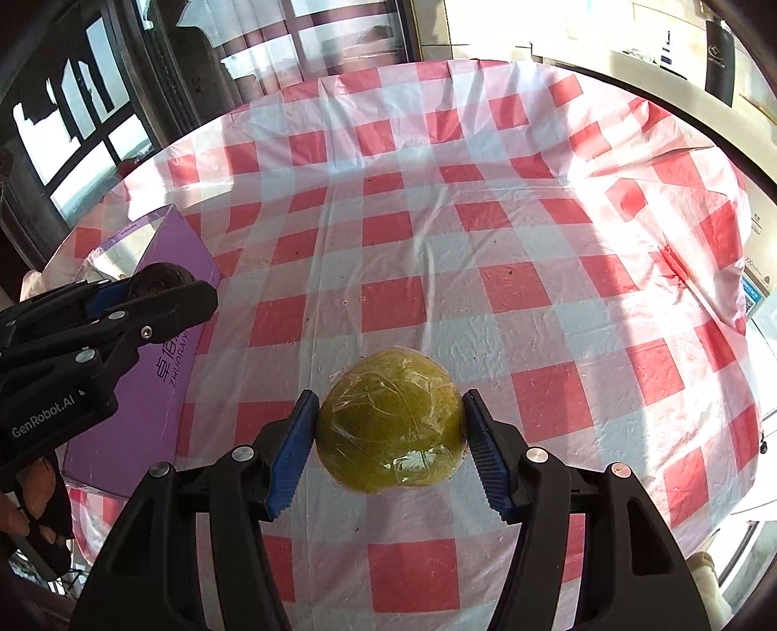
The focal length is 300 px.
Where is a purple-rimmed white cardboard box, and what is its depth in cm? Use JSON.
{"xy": [155, 241], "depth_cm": 21.2}
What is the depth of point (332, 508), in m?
0.174
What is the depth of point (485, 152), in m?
0.394
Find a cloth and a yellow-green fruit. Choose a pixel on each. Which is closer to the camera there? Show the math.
Cloth: pixel (530, 226), depth ≈ 29.7 cm
Yellow-green fruit: pixel (389, 425), depth ≈ 9.3 cm
Depths: 9.3 < 29.7
Closer: yellow-green fruit
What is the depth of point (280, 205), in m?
0.414
